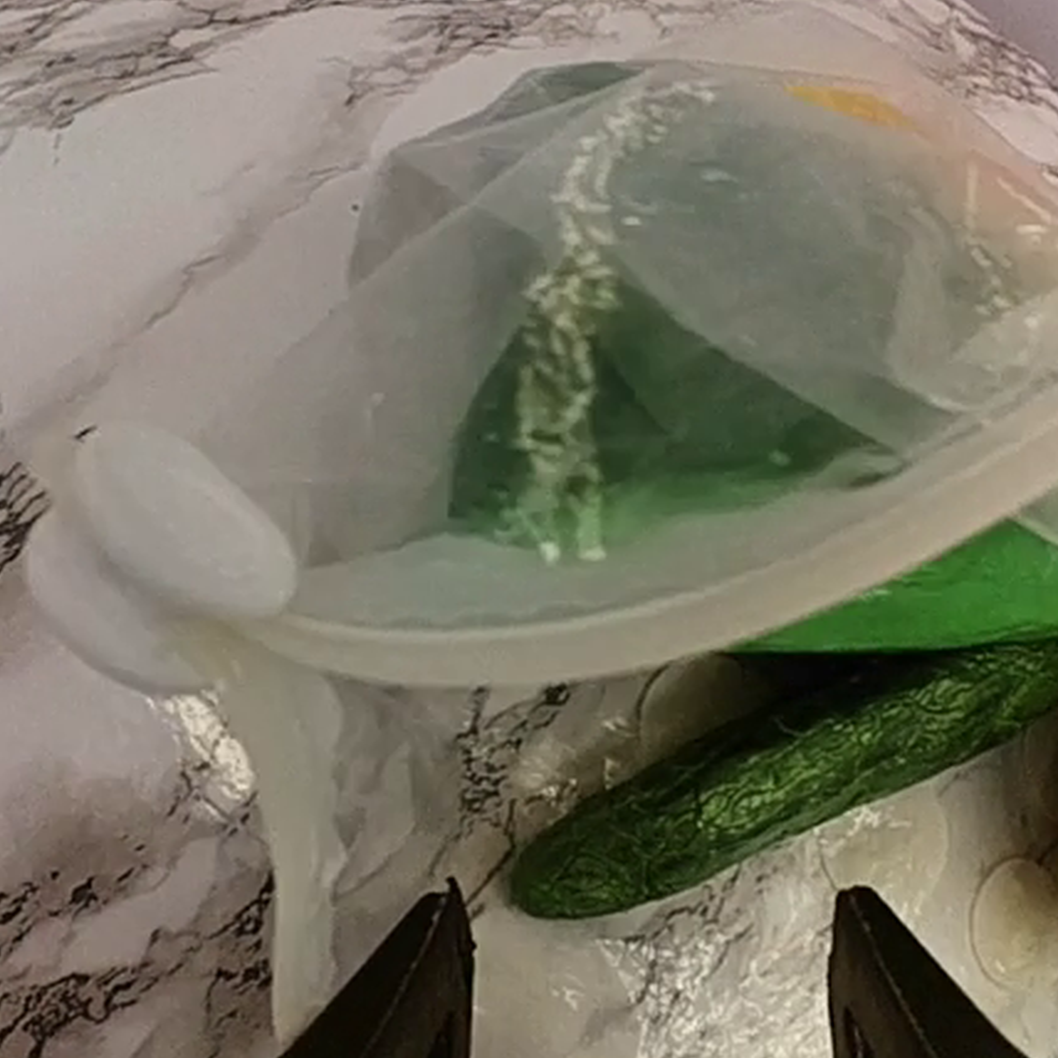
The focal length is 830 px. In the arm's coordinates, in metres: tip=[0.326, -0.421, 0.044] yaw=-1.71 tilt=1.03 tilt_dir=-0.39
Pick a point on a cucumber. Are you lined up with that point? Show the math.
Cucumber: pixel (859, 740)
Going straight down, the gripper lands at: (567, 937)
Error right in the image ≈ 0.044 m
Error up in the image ≈ 0.031 m
Image right, in the arm's axes = (cos(yaw), sin(yaw)) = (cos(-1.71), sin(-1.71)) = (-0.139, -0.990)
Image up, in the arm's axes = (-sin(yaw), cos(yaw)) = (0.990, -0.139)
Move = error right * image right + error up * image up = 0.044 * (-0.139, -0.990) + 0.031 * (0.990, -0.139) = (0.025, -0.048) m
New position = tip + move = (0.326, -0.421) + (0.025, -0.048) = (0.351, -0.469) m
Length of the move = sqrt(0.025^2 + (-0.048)^2) = 0.054 m
Lined up (within 0.02 m)? 0.054 >= 0.02, so no
